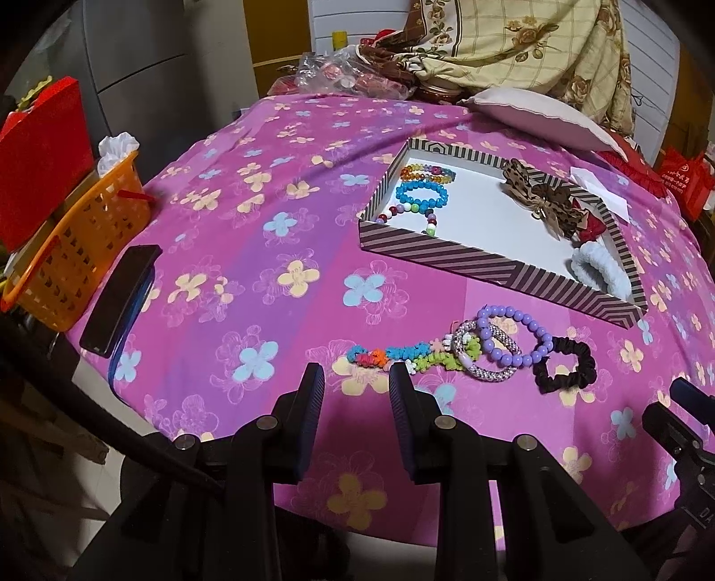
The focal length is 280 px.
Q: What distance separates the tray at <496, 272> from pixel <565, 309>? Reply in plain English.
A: The Euclidean distance from the tray at <496, 272> to pixel <565, 309> measures 0.090 meters.
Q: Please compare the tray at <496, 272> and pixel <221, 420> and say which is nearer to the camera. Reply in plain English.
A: Of the tray at <496, 272> and pixel <221, 420>, the lower depth value goes to pixel <221, 420>.
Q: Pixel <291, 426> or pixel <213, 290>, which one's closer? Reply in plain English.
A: Of pixel <213, 290> and pixel <291, 426>, the camera is closer to pixel <291, 426>.
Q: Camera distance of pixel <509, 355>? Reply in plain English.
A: Pixel <509, 355> is at a depth of 0.183 meters.
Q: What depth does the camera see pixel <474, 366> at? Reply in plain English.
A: In camera coordinates, pixel <474, 366> has a depth of 0.181 meters.
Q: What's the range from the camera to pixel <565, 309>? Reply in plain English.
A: From where the picture was taken, pixel <565, 309> is about 0.219 meters away.
